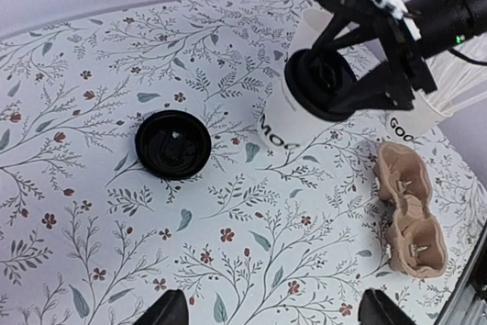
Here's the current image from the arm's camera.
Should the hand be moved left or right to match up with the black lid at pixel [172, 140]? left
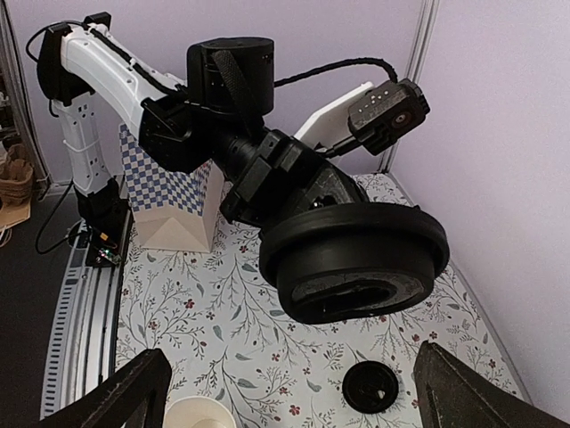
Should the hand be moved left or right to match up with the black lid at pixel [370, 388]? right
